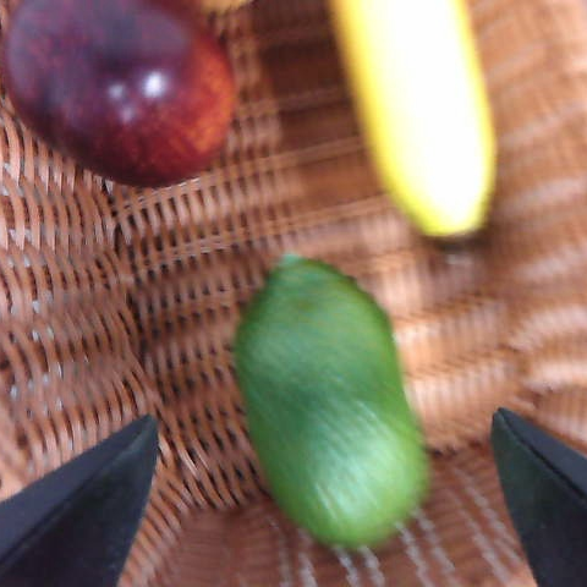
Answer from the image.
Prompt: what length is the avocado at (328, 402)
(Unit: mm)
Response: ~86 millimeters

Prompt: The avocado at (328, 402) width in mm?
Response: ~47 millimeters

Prompt: I want to know how far the avocado at (328, 402) is from the banana at (416, 105). (Unit: mm)
Response: ~92 millimeters

